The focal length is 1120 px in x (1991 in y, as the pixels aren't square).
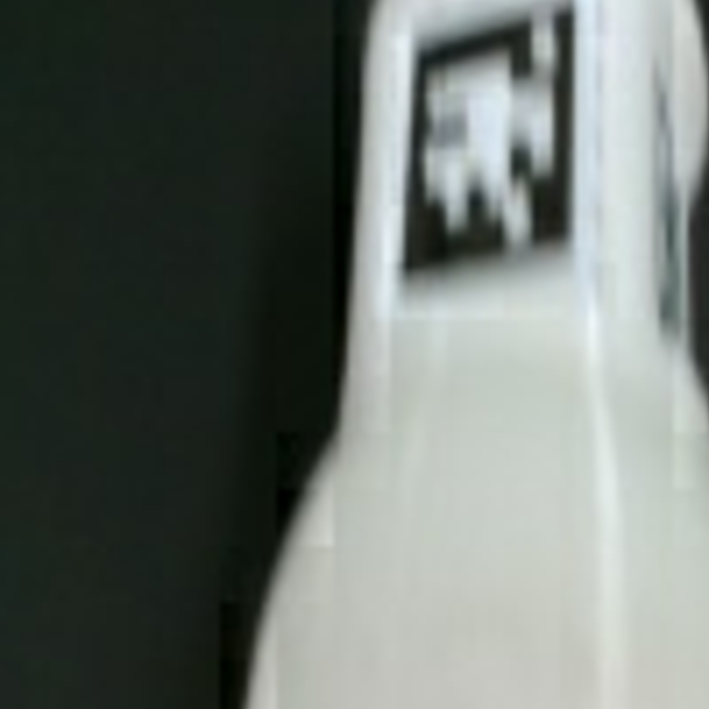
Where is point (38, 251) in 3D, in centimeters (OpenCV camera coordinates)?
(-4.7, -0.9, 17.3)

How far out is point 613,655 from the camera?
0.094m

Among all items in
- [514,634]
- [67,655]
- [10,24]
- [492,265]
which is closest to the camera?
[514,634]

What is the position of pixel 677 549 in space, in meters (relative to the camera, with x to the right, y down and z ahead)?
(0.029, 0.010, 0.100)

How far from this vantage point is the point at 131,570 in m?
0.161

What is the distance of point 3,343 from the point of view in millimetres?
170

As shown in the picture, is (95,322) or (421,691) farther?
(95,322)

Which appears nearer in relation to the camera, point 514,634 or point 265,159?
point 514,634

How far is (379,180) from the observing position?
132mm

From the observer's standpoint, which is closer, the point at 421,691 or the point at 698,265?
the point at 421,691

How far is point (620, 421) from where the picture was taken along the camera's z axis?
0.104 meters

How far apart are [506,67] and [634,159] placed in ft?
0.053

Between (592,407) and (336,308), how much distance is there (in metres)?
0.069

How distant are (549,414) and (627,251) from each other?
0.018 m

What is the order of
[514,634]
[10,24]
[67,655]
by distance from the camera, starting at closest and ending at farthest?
[514,634] < [67,655] < [10,24]

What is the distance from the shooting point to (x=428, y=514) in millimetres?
103

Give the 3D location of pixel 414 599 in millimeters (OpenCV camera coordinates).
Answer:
(5, 13, 101)

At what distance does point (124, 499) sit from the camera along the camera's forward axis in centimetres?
16.4

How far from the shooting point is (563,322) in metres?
0.112

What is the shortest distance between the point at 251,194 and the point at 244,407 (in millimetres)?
20

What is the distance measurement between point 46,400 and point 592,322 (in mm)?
89

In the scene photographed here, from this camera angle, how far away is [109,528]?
0.534ft

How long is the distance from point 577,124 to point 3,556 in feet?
0.295
